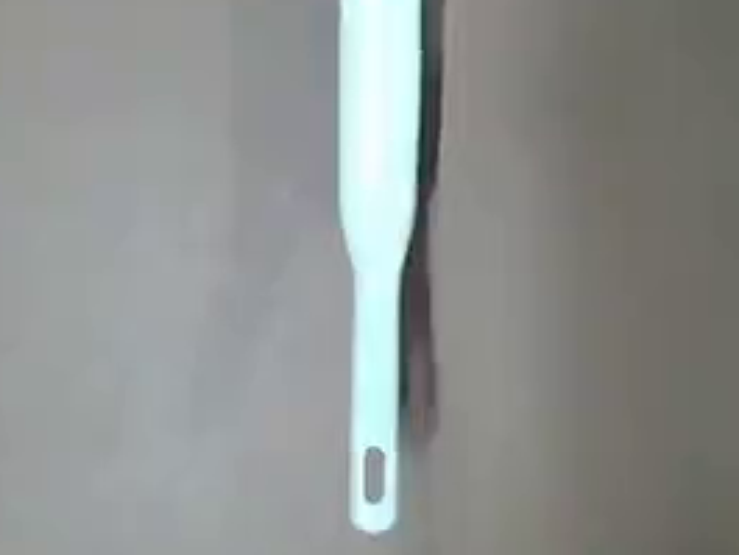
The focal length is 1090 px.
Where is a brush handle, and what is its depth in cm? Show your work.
Position in the image: (377, 383)
Edge pixels: (373, 534), (378, 272)
Span in the image = √((378 - 373)² + (534 - 272)²) = 262 px
Real span ≈ 13.0 cm
Distance = focal length × real span / span in the image = 1090 × 13.0 / 262 = 54.1 cm
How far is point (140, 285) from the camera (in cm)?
59.5
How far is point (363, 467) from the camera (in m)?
0.54
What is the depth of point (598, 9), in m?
0.56
